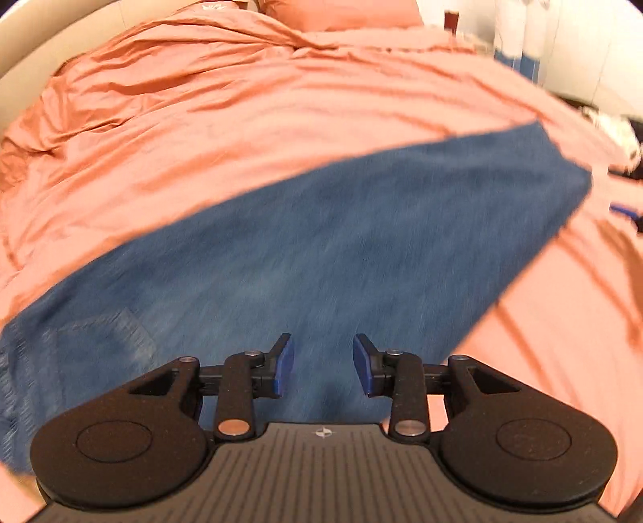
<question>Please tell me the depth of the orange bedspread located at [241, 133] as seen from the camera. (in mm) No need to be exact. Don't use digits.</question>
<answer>Four hundred six millimetres</answer>
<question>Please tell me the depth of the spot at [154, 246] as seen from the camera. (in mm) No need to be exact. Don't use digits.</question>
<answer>Two hundred seventy-five millimetres</answer>
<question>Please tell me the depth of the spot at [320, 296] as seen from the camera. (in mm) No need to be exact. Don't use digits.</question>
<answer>Two hundred forty-three millimetres</answer>
